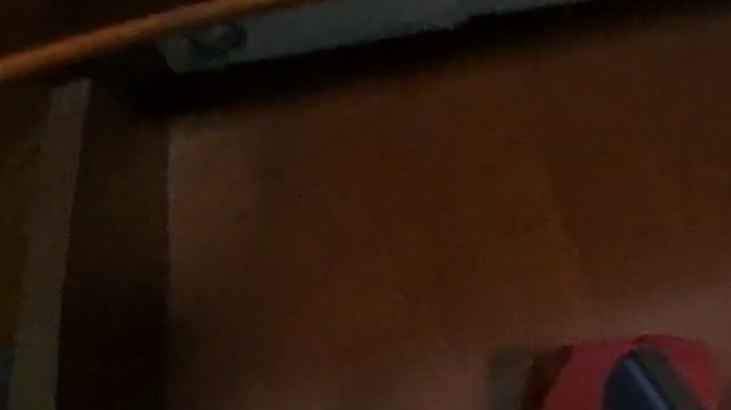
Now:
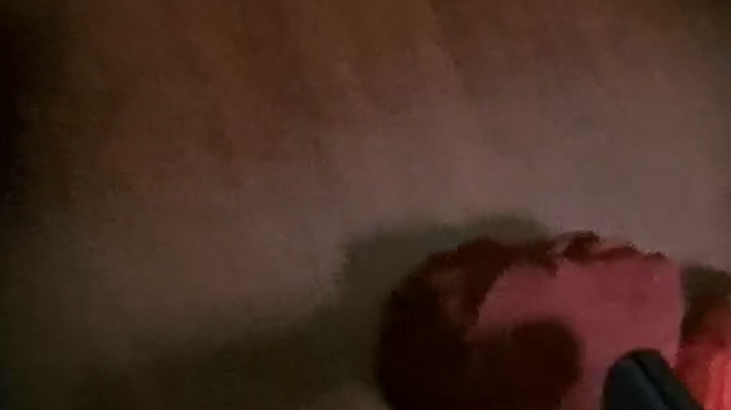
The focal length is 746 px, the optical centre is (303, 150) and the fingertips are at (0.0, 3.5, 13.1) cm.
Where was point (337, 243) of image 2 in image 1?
[483, 356]
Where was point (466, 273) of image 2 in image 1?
[561, 355]
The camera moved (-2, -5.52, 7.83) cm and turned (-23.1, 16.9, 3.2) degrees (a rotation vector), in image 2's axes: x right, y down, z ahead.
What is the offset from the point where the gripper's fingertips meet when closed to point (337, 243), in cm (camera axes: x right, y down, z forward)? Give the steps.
Same point in image 1: (483, 356)
Lens distortion: small
With the camera's turn undone = (483, 356) rotated by (23.1, -16.9, -3.2) degrees = (257, 43)
Shift in y = 43 - 243 = -200 px
Pixels from centre = 43 - 150 = -107 px
Depth = (focal length * move down - pixels from centre * move ahead) / shift = (746 * (-5.52) - (-107) * 7.83) / (-200) = (-4117.92 - (-837.81)) / (-200) = -3280.11 / (-200) = 16.4 cm
Right of the camera = (x - centre x) * depth / focal length = (337 - 303) * 16.4 / 746 = 0.7 cm
Down from the camera = (y - centre y) * depth / focal length = (243 - 150) * 16.4 / 746 = 2.0 cm
From the fingertips = (right, down, depth) - fingertips = (0.7, 2.0, 16.4) - (0.0, 3.5, 13.1) = (0.7, -1.5, 3.3) cm
Is that point where the fingertips would close? no
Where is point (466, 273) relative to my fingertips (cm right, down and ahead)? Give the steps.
Same point in image 1: (561, 355)
Lens distortion: large, but it has little effect on this depth
With the camera's turn undone = (561, 355) rotated by (23.1, -16.9, -3.2) degrees = (328, 36)
Shift in y = 36 - 273 = -237 px
Pixels from centre = 36 - 150 = -114 px
Depth = (focal length * move down - pixels from centre * move ahead) / shift = (746 * (-5.52) - (-114) * 7.83) / (-237) = (-4117.92 - (-892.62)) / (-237) = -3225.3 / (-237) = 13.6 cm
Right of the camera = (x - centre x) * depth / focal length = (466 - 303) * 13.6 / 746 = 3.0 cm
Down from the camera = (y - centre y) * depth / focal length = (273 - 150) * 13.6 / 746 = 2.2 cm
From the fingertips = (right, down, depth) - fingertips = (3.0, 2.2, 13.6) - (0.0, 3.5, 13.1) = (3.0, -1.3, 0.5) cm
Is that point where the fingertips would close? maybe
